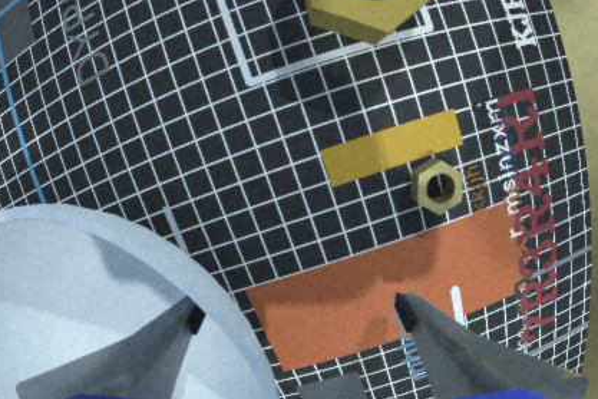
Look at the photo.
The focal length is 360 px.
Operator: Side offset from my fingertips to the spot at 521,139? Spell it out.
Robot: right: eighty-two millimetres
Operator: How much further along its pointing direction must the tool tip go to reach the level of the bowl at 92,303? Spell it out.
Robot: ten millimetres
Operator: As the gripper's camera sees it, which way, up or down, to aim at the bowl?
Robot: down
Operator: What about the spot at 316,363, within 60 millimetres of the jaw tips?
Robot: yep
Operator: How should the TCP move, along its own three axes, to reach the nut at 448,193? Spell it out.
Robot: right: fifty millimetres, up: thirty-six millimetres, forward: eight millimetres
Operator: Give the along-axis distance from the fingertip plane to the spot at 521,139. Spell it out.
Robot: eleven millimetres
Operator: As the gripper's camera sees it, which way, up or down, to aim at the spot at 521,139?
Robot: up
